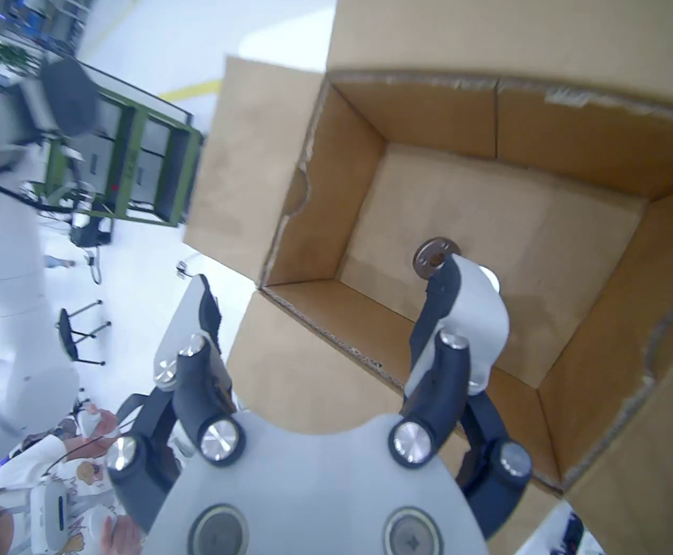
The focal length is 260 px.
**Question:** What's the depth to the point at <173, 15>?
**Answer:** 185.4 cm, roughly.

**Question:** Can you tell me which is farther away, the point at <120, 52> or the point at <511, 406>?
**Answer:** The point at <120, 52> is the farther one.

**Question:** which of the point at <524, 423> and the point at <313, 221> does the camera see from farther away
**Answer:** Looks like the point at <313, 221>.

**Question:** For this image, determine the depth of the point at <555, 181>.
**Answer:** Maybe 25.5 cm.

**Question:** In this picture, how far from the camera is the point at <511, 204>?
**Answer:** 27.9 cm, roughly.

